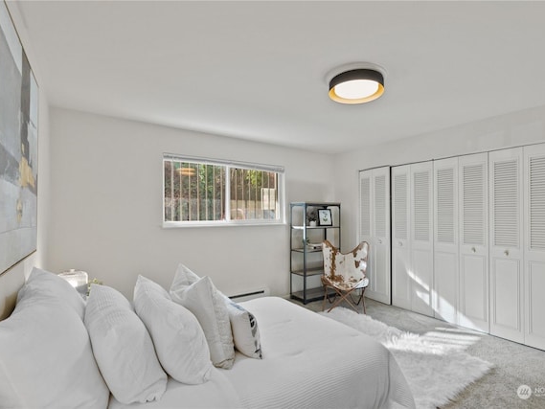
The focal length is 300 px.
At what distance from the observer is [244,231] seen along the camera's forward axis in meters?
4.48

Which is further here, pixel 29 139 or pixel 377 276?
pixel 377 276

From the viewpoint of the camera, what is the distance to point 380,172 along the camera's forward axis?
185 inches

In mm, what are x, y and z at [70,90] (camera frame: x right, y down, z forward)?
(-1799, -1016, 2758)

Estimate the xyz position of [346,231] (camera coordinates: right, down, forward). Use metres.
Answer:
(1.32, 0.48, 5.37)

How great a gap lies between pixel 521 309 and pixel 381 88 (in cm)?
287

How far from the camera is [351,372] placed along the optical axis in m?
1.68

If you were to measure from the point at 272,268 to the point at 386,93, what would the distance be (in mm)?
3021

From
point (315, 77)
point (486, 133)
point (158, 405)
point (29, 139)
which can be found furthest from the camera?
point (486, 133)

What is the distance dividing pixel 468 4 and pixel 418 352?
290 cm

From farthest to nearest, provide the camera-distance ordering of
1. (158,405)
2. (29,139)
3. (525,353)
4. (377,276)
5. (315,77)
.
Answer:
(377,276), (525,353), (315,77), (29,139), (158,405)

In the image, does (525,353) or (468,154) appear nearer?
(525,353)

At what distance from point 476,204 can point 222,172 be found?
3.32 metres

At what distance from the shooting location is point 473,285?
3599 millimetres

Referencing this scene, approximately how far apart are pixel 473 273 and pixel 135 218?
4097 mm

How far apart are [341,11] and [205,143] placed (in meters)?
2.82

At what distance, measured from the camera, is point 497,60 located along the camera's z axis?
2139 mm

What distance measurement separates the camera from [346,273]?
4.58 m

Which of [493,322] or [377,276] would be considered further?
[377,276]

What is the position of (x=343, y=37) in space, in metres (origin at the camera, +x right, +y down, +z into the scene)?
(0.45, -1.05, 1.90)

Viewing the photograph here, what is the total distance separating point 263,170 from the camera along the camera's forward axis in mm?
4752

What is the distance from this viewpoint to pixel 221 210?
14.3ft

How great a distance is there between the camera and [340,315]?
404 cm
